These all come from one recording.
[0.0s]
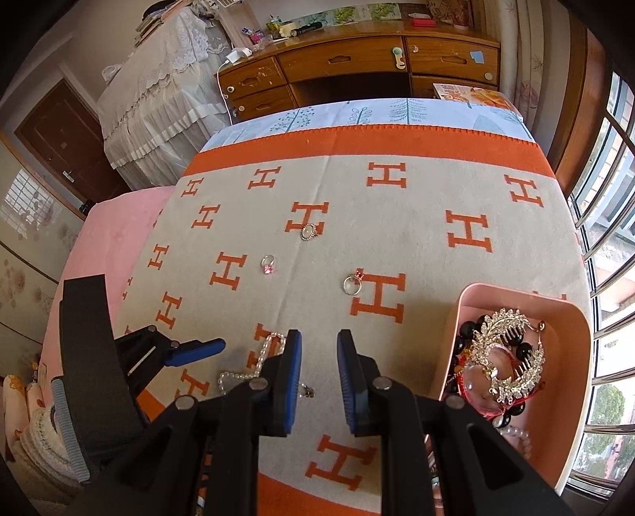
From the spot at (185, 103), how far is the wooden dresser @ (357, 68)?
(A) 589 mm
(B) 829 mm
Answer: B
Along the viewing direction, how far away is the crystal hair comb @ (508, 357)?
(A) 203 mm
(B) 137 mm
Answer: B
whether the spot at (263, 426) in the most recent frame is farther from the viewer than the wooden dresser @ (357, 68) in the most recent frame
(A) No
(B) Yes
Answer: A
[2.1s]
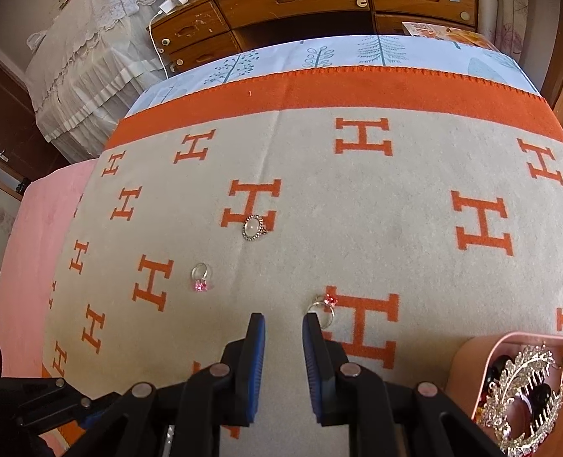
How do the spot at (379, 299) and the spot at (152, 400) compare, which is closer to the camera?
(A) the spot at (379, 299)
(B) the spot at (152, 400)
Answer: B
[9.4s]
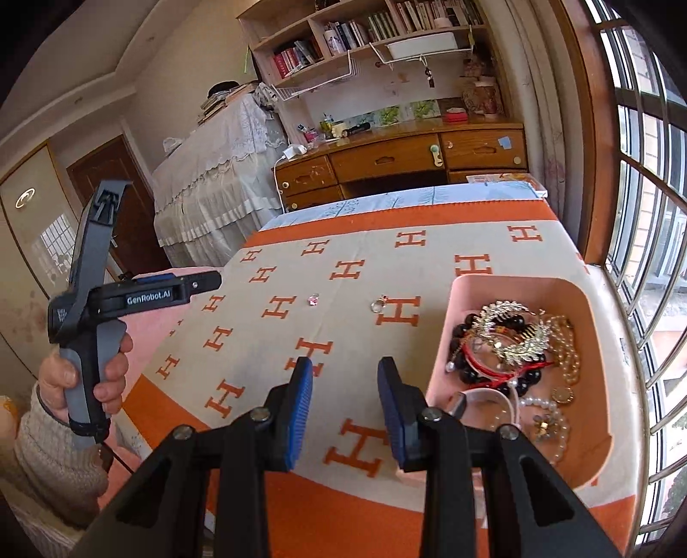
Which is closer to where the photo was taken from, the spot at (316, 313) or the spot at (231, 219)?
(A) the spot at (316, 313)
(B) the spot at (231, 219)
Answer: A
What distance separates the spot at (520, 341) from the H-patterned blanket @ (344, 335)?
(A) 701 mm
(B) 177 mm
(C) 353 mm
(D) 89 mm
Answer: B
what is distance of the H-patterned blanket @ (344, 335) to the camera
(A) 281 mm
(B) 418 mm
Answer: A
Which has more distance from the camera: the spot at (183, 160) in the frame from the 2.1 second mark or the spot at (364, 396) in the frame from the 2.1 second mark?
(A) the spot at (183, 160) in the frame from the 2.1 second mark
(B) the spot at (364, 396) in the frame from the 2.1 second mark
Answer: A
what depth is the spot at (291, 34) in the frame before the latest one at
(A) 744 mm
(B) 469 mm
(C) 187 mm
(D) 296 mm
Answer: A
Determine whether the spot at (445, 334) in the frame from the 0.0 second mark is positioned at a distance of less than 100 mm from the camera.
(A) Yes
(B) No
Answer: B
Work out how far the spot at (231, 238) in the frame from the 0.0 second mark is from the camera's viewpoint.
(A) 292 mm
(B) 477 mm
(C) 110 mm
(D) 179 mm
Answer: A
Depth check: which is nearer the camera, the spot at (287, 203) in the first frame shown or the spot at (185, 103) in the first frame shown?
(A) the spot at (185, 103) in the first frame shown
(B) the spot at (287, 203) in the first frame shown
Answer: B
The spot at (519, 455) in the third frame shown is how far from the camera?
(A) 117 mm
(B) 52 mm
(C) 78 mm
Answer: B
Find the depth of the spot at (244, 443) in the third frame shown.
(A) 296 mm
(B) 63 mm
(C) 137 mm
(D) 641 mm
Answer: B
